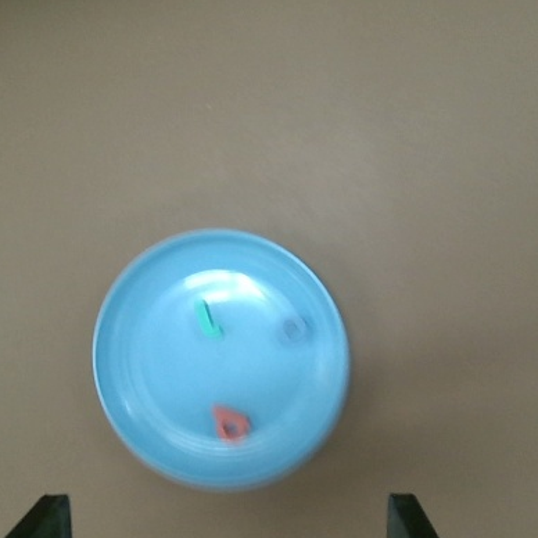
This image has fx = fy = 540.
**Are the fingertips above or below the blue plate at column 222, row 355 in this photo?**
below

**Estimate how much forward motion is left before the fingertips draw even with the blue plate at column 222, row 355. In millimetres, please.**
264

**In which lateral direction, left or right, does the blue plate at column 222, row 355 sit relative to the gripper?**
left

